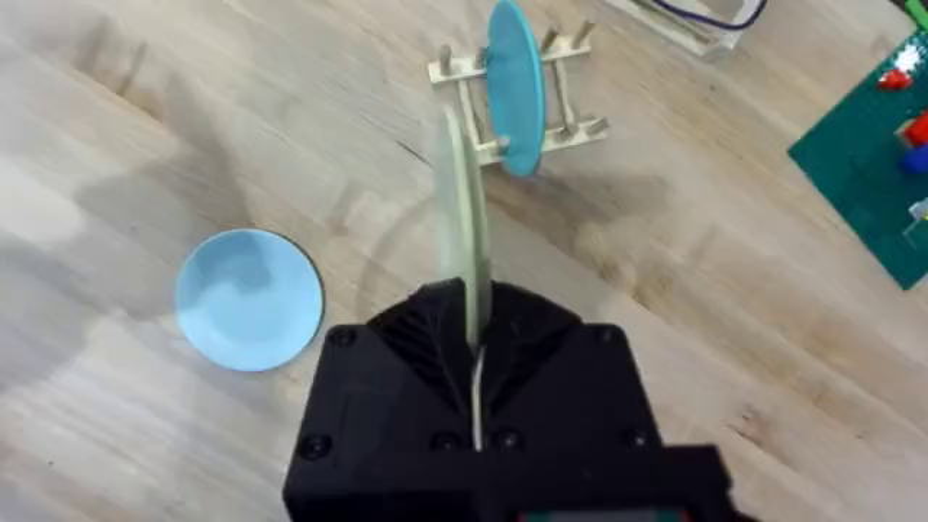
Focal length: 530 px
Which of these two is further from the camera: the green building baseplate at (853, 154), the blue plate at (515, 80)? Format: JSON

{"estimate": "green building baseplate"}

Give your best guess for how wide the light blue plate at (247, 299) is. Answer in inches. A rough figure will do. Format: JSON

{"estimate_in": 5}

